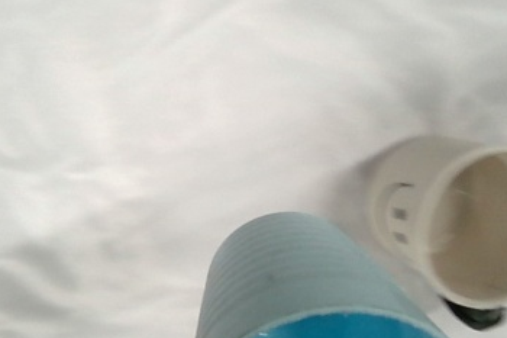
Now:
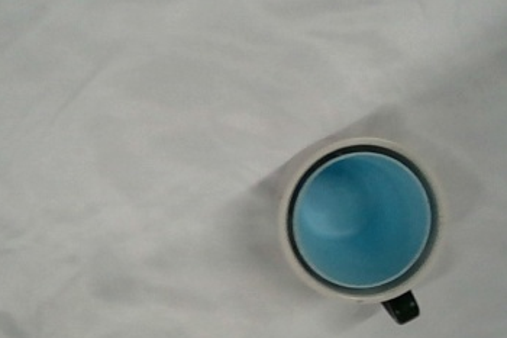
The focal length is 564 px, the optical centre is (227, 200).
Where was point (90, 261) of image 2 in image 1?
[162, 210]
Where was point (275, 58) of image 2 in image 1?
[407, 37]
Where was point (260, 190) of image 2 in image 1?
[356, 168]
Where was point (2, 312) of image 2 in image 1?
[49, 249]
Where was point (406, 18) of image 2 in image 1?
out of view
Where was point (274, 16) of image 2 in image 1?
out of view
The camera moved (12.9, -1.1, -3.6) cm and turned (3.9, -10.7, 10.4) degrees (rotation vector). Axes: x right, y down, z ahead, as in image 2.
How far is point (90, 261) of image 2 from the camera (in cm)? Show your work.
Match in image 1: (162, 210)
Lens distortion: small
Without the rotation = (162, 210) rotated by (-3.9, 10.7, -10.4) degrees = (273, 250)
Shift in x = 273 − 90 = 183 px
Pixels from centre = 273 − 227 = 46 px
Depth = (focal length × move right − pixels from centre × move ahead) / shift = (564 × 12.9 − 46 × (-3.6)) / 183 = (7275.6 − (-165.6)) / 183 = 7441.2 / 183 = 40.7 cm
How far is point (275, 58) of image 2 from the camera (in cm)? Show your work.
Match in image 1: (407, 37)
Lens distortion: small
Without the rotation = (407, 37) rotated by (-3.9, 10.7, -10.4) degrees = (494, 26)
Shift in x = 494 − 275 = 219 px
Pixels from centre = 494 − 227 = 267 px
Depth = (focal length × move right − pixels from centre × move ahead) / shift = (564 × 12.9 − 267 × (-3.6)) / 219 = (7275.6 − (-961.2)) / 219 = 8236.8 / 219 = 37.6 cm
